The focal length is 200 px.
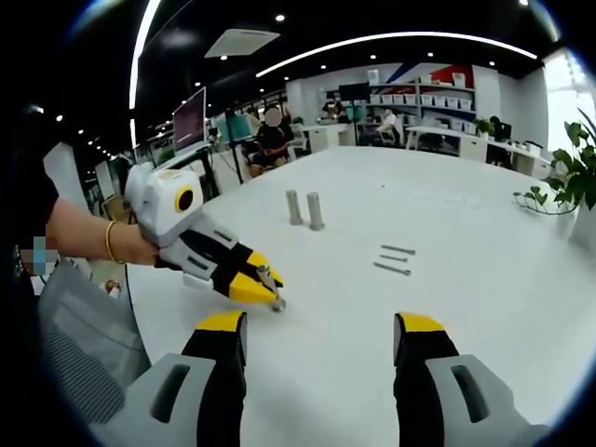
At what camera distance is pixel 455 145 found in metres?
2.806

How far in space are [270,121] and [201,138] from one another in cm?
211.9

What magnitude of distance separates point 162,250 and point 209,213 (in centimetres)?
37.2

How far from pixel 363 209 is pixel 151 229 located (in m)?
0.363

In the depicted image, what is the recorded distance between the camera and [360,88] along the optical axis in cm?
314.2

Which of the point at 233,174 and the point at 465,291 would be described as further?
the point at 233,174

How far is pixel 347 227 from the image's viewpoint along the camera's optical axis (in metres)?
0.342

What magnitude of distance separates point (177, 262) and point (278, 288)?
5.13 inches

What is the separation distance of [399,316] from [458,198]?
43.6cm

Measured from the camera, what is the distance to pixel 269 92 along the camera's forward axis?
5.141 meters

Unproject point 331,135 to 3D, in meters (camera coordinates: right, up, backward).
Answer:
(0.380, 1.712, -3.381)

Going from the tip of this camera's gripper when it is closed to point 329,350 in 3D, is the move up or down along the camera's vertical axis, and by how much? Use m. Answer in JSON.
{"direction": "down", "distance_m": 0.056}

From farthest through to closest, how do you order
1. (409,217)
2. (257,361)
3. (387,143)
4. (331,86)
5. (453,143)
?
1. (331,86)
2. (387,143)
3. (453,143)
4. (409,217)
5. (257,361)

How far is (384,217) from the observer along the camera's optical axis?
35.4 centimetres

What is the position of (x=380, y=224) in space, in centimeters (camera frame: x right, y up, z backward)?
(12.4, 0.5, -33.5)

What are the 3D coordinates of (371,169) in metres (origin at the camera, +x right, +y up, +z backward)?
(0.205, 0.195, -0.628)

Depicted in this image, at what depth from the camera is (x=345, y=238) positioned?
315mm

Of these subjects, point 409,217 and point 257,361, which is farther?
point 409,217

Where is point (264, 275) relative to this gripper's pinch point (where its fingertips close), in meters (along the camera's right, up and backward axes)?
(-0.048, 0.016, -0.056)

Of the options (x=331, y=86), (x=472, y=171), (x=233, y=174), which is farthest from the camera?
(x=331, y=86)

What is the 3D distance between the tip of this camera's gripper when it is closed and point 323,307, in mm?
88

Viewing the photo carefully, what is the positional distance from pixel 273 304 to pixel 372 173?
0.517m

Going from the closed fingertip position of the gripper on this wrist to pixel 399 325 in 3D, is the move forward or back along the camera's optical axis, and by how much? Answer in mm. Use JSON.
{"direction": "back", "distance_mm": 38}

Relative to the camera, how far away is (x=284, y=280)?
25.3 cm

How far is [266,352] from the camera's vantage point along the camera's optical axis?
167 millimetres

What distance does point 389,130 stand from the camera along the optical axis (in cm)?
374.7
